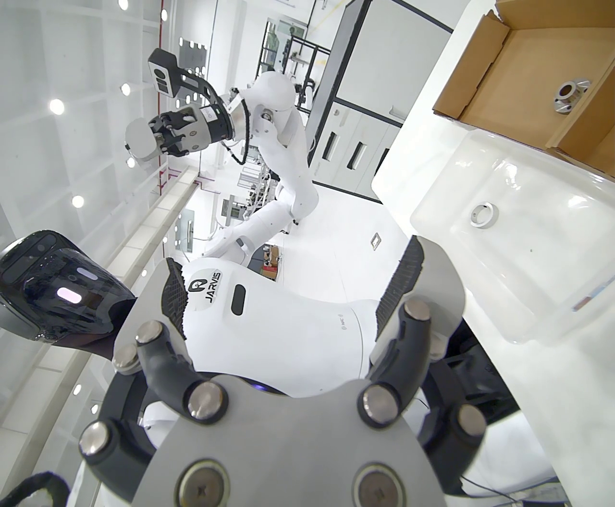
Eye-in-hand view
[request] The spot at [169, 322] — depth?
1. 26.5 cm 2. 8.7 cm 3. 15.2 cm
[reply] 2.
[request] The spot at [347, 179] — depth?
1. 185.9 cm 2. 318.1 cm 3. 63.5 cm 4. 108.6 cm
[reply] 4.
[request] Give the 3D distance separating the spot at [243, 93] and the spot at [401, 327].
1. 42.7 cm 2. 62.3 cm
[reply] 1.
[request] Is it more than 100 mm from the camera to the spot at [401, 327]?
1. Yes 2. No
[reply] 2.
